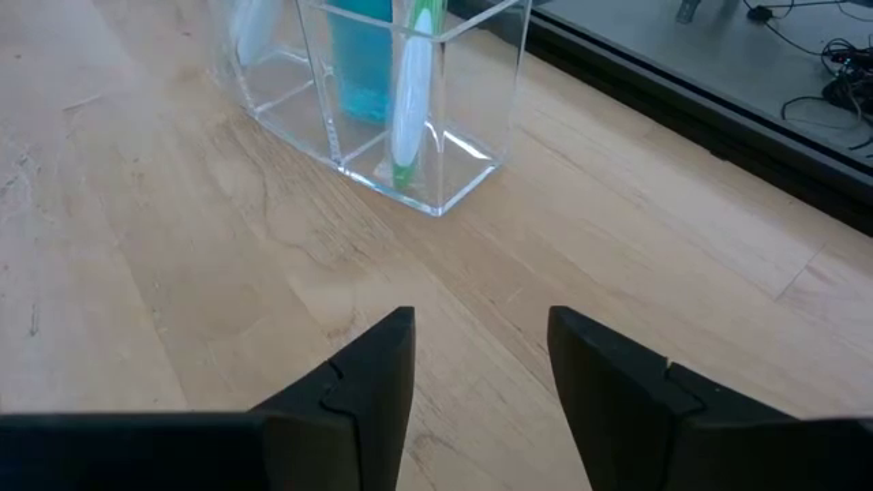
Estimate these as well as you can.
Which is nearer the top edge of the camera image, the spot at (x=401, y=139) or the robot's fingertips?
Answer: The spot at (x=401, y=139) is closer to the top edge than the robot's fingertips.
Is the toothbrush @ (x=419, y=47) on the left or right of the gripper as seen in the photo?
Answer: Hmm, left.
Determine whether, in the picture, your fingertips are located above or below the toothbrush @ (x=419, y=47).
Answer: The fingertips appear below the toothbrush @ (x=419, y=47) in the picture.
